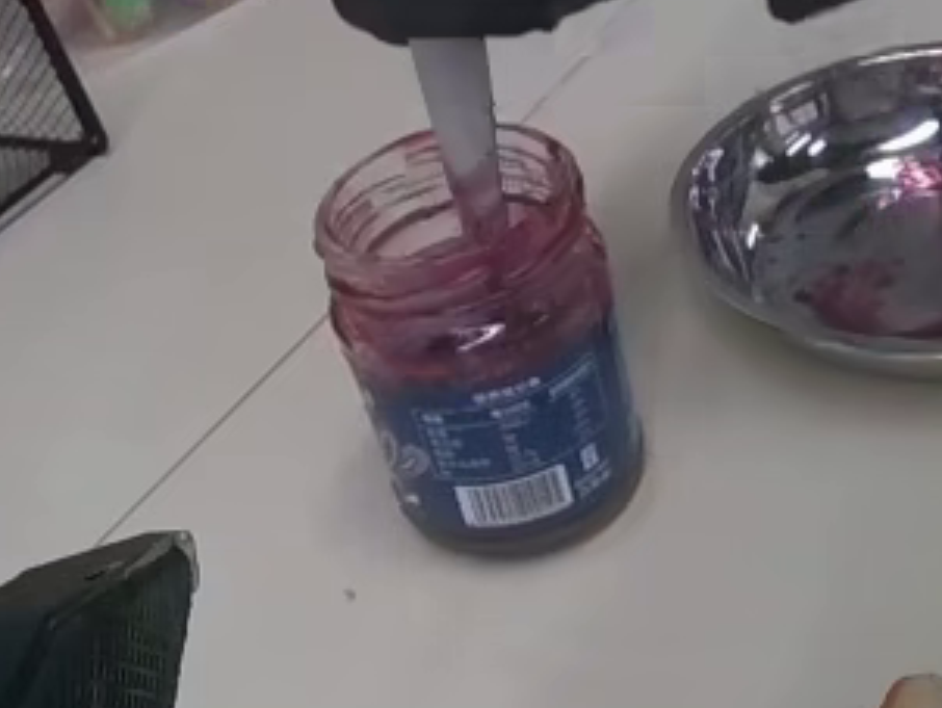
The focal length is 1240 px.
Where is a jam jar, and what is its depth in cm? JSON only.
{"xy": [481, 338], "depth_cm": 24.9}
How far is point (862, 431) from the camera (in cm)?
28.6
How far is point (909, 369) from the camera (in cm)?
28.1
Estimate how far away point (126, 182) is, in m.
0.471
